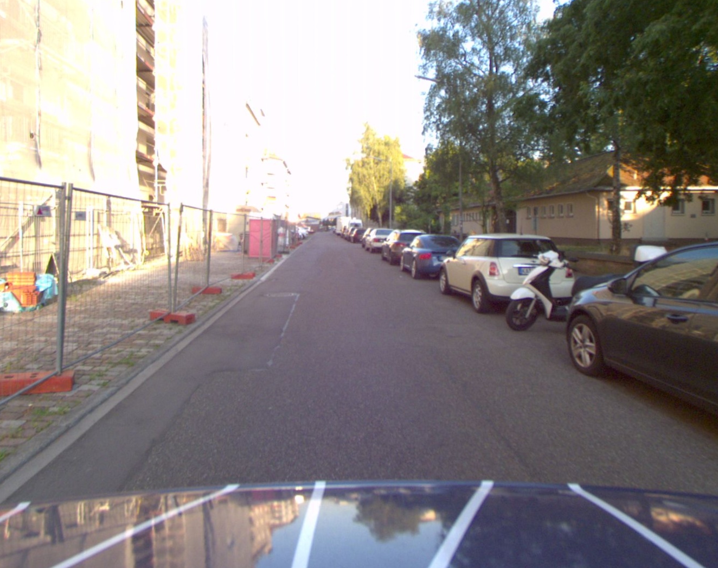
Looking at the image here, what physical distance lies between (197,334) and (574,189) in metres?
26.9

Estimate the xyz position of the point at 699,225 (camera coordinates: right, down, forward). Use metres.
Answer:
(18.08, -3.28, 27.81)

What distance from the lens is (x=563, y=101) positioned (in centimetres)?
1136

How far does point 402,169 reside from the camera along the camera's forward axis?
75360mm

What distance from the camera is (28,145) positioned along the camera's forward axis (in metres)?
11.3

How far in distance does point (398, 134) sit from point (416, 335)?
71102 mm

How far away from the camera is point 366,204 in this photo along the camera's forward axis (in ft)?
230

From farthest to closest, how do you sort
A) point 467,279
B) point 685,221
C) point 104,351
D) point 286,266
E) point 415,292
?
1. point 685,221
2. point 286,266
3. point 415,292
4. point 467,279
5. point 104,351

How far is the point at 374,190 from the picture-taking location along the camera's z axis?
227ft

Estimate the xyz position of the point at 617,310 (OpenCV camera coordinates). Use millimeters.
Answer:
(2232, 210, 4563)

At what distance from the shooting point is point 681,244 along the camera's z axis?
27.9 meters

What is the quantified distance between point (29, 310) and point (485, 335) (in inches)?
307

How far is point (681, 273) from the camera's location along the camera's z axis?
166 inches

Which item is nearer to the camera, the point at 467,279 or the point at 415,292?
the point at 467,279

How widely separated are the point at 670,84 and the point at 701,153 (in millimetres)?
3372

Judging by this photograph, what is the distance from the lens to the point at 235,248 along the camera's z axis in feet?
96.9

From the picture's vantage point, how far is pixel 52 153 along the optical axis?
40.9 feet

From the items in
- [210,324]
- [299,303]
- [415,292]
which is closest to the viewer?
[210,324]

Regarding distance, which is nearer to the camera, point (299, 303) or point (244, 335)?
point (244, 335)

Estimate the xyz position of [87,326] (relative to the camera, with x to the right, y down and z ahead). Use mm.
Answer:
(-4593, 710, 8076)

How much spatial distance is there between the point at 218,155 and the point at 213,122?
250 centimetres

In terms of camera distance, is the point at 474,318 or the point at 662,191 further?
the point at 662,191

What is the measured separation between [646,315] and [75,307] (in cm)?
983
